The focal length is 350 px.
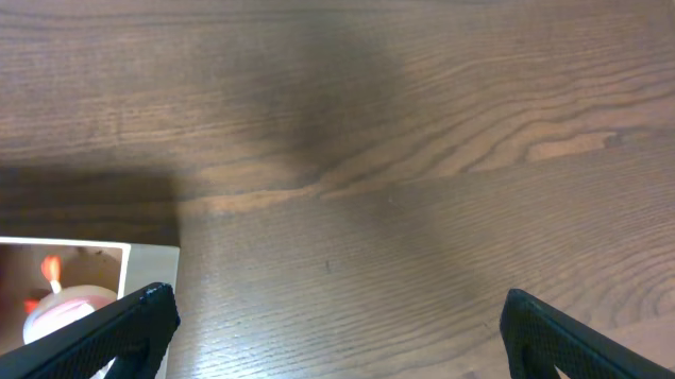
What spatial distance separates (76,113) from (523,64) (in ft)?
1.507

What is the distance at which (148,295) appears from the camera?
8.8cm

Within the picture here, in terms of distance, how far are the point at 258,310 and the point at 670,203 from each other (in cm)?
45.7

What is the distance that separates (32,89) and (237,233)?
0.221m

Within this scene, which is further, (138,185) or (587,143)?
(587,143)

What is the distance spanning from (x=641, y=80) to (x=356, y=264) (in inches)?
16.31

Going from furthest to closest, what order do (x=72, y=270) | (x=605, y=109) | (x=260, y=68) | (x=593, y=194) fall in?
(x=605, y=109) → (x=593, y=194) → (x=260, y=68) → (x=72, y=270)

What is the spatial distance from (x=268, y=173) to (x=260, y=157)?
1.7 cm

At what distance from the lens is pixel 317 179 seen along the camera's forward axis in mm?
326

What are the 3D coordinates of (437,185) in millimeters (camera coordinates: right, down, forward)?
(99, -4, 344)

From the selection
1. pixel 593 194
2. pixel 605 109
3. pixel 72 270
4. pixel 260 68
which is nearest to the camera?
pixel 72 270

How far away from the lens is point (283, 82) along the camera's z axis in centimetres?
33.9

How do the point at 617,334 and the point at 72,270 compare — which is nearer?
the point at 72,270

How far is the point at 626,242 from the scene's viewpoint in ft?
1.204

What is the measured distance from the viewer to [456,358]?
1.032 feet

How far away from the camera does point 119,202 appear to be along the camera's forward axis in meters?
0.293

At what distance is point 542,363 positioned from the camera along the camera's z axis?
0.268 ft

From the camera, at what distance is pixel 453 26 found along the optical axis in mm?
385

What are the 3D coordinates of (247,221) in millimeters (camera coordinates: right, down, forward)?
(-81, 28, 308)

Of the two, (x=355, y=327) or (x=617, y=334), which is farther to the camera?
(x=617, y=334)

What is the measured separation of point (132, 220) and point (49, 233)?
6.4 cm

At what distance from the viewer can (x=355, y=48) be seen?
1.179 feet

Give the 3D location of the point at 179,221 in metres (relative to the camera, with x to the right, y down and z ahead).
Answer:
(-0.138, 0.028, 0.298)
